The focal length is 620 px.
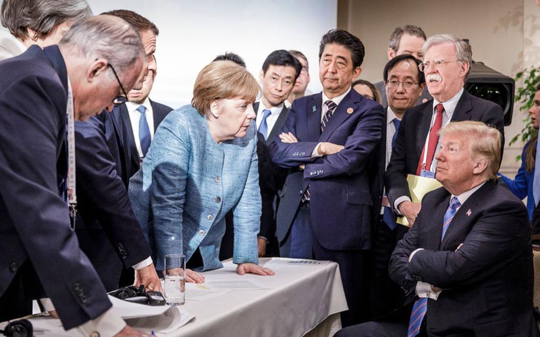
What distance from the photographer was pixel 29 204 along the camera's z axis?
1178mm

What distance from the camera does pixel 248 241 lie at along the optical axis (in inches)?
96.9

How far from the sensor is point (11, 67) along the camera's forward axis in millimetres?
1256

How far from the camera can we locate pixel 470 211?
7.72 feet

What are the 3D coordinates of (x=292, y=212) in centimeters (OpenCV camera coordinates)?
(12, 23, 316)

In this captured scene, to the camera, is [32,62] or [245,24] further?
[245,24]

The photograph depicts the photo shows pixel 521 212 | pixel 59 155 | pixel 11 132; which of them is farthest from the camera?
pixel 521 212

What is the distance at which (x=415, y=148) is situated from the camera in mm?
3086

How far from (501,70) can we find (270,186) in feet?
12.2

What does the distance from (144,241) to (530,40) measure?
205 inches

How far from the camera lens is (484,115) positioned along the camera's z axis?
292 centimetres

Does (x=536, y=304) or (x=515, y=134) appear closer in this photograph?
(x=536, y=304)

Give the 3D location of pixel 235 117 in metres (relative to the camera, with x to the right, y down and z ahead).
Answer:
(-0.13, -0.19, 2.34)

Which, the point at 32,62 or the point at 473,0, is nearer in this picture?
the point at 32,62

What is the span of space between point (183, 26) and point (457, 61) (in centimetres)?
160

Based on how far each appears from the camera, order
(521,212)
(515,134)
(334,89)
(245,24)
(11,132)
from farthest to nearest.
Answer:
(515,134)
(245,24)
(334,89)
(521,212)
(11,132)

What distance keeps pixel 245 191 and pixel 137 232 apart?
75 centimetres

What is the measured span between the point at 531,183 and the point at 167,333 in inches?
134

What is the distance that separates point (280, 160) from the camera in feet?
10.4

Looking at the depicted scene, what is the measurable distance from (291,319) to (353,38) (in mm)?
1823

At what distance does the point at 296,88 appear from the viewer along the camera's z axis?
4.67 meters

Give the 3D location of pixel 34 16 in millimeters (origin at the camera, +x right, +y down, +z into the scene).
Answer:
(-704, -455, 1854)

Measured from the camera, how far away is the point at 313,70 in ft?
17.0
